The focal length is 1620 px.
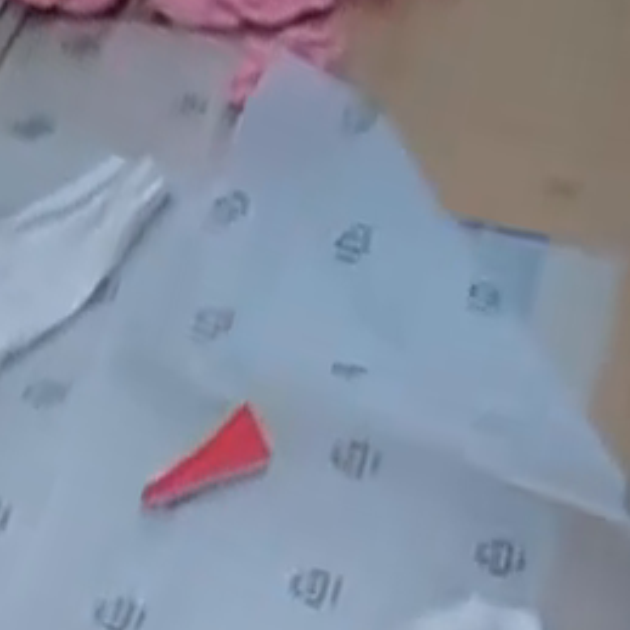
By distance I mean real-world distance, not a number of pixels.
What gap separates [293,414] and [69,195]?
10.8cm

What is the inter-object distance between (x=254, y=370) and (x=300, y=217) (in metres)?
0.050

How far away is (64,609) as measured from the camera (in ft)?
1.262

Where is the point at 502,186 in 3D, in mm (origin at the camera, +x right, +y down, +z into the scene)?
(59, -40, 507)

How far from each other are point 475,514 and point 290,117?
13.3cm

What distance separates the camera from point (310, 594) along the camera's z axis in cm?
38.6

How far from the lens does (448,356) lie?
40.3 cm

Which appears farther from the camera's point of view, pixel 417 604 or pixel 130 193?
pixel 130 193

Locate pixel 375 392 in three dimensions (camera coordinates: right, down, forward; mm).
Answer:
(15, 19, 399)

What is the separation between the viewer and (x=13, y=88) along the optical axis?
0.503 metres

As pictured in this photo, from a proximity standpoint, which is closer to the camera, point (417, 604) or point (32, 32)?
point (417, 604)

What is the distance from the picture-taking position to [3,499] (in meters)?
0.401

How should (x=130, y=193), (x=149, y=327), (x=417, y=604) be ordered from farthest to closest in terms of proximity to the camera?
(x=130, y=193) > (x=149, y=327) > (x=417, y=604)

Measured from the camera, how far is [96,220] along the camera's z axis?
465mm

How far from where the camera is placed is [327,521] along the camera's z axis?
1.293 ft

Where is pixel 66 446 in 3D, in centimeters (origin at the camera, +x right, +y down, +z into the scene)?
(-6.2, 3.3, 41.0)

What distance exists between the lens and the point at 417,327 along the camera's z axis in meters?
0.408

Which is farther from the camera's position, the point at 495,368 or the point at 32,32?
the point at 32,32

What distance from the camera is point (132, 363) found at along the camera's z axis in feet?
1.376

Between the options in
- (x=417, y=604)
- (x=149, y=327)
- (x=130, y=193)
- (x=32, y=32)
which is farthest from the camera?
(x=32, y=32)

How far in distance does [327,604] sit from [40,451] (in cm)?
8.3

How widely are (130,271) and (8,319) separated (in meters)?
0.035

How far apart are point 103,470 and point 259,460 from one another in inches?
1.52
